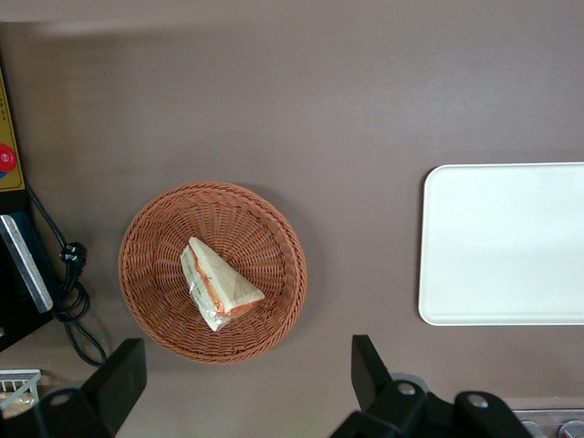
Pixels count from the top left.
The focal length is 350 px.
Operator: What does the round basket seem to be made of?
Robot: Woven wicker or rattan
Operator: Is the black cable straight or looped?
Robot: The black cable is looped into a loose bundle.
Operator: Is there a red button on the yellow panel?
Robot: Yes, there is a red button on the yellow panel.
Operator: Say whether the spot at pixel (202,423) sits closer to the lens than the spot at pixel (91,54) does. (Y/N)
Robot: N
